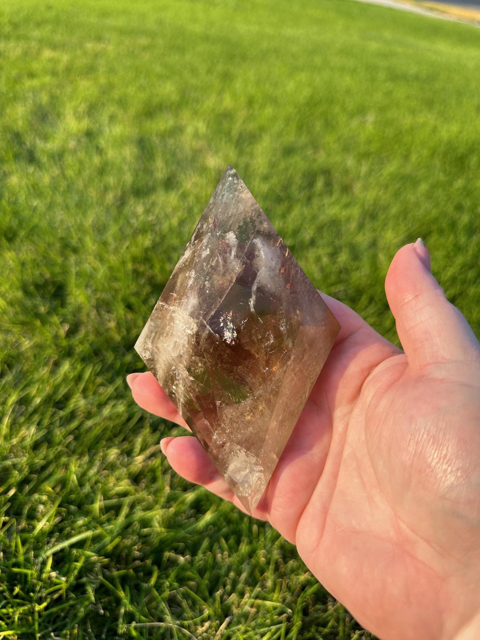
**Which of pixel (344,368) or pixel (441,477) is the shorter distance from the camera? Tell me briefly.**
pixel (441,477)

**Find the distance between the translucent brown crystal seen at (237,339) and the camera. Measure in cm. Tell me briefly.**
Estimated at 24.0 centimeters.

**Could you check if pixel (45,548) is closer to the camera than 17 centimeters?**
No

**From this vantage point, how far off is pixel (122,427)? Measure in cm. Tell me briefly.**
It's about 29.1 centimeters away.

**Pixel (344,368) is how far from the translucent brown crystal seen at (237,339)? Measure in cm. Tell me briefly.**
I get 4.9 centimeters.

